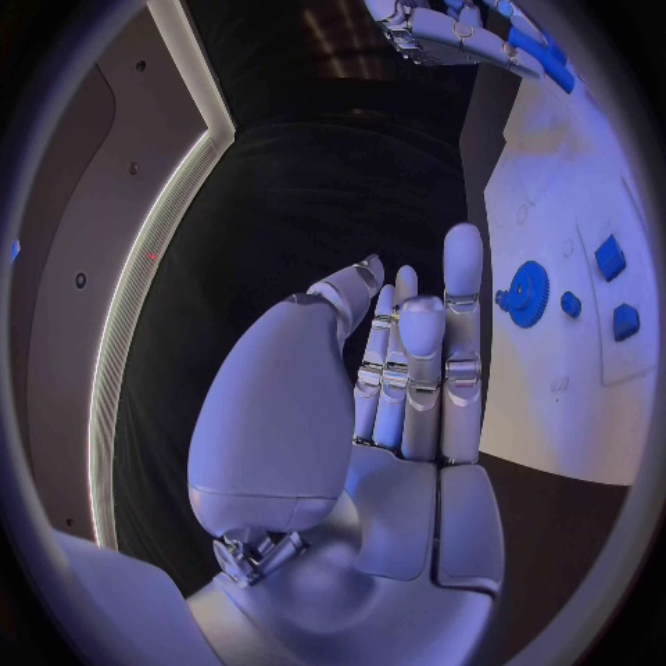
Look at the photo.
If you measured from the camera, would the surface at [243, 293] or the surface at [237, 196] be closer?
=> The surface at [243, 293]
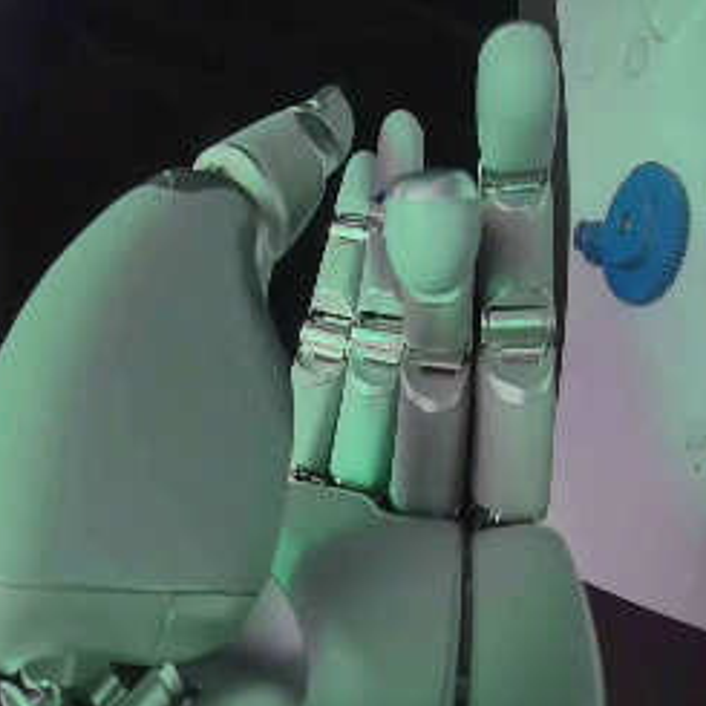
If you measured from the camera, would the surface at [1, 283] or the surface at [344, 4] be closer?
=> The surface at [1, 283]
